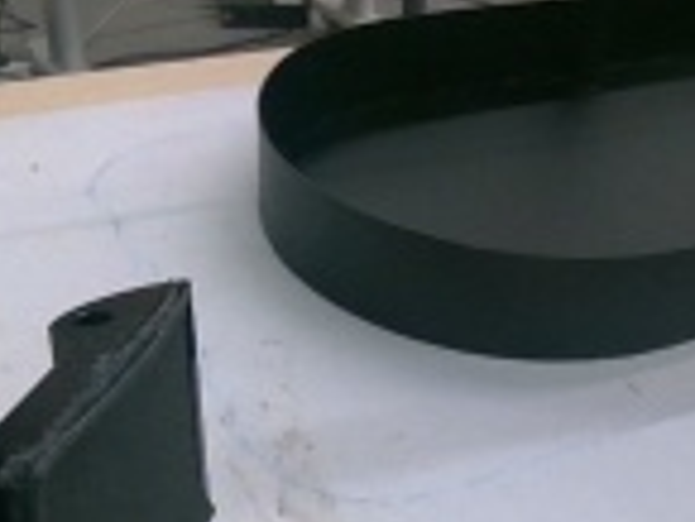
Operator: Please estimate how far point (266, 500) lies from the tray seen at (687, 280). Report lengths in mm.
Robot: 113 mm
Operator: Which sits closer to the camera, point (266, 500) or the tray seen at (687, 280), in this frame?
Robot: Point (266, 500)
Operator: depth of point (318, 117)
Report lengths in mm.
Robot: 337 mm
